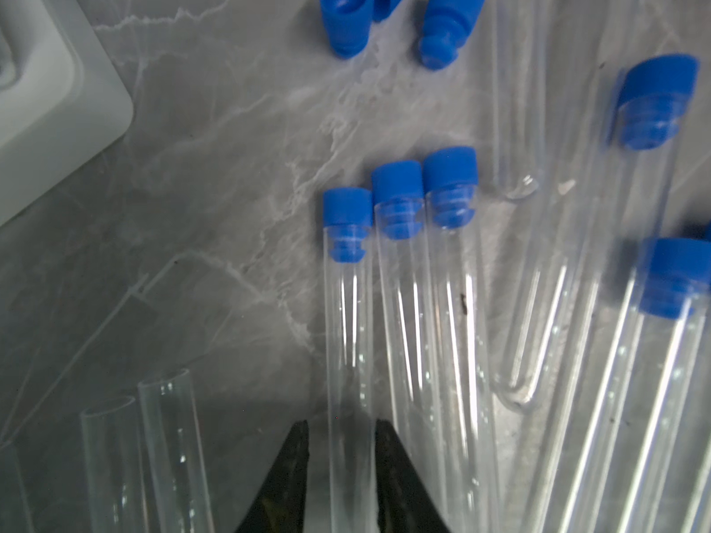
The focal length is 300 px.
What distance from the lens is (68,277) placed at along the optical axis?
108mm

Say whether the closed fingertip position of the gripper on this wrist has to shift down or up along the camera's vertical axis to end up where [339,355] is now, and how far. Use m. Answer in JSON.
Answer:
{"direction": "up", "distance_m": 0.022}

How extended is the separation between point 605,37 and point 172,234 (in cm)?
15.5

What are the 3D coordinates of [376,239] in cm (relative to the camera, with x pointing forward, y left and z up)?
(10.1, -0.7, 0.8)

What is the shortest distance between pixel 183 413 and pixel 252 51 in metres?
0.122

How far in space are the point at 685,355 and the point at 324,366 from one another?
11.3 cm

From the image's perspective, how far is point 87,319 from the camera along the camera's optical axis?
0.352 feet

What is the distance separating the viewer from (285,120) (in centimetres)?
10.3

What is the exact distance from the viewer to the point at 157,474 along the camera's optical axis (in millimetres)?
105

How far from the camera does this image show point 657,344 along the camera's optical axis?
0.311ft

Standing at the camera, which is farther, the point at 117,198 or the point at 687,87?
the point at 117,198

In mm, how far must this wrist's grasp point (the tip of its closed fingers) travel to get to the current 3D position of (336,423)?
8

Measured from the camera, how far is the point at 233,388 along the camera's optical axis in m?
0.104

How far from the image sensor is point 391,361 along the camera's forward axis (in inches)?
3.96

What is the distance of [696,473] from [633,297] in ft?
0.177

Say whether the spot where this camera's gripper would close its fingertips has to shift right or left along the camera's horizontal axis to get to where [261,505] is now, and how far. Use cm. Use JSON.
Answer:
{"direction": "left", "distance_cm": 1.7}

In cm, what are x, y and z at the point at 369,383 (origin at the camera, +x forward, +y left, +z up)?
(10.1, -0.5, -3.7)

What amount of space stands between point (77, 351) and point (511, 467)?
157mm

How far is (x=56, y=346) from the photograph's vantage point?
0.354 feet

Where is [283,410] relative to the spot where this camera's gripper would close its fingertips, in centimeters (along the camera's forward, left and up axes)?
(0.8, 2.3, 0.4)

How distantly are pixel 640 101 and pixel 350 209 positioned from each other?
0.284 ft

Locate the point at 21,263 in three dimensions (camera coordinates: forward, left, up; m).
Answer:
(0.109, 0.126, 0.001)

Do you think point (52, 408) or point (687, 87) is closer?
point (687, 87)

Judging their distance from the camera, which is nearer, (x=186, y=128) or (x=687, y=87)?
(x=687, y=87)

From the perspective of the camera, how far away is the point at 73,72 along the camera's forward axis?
8.5 cm
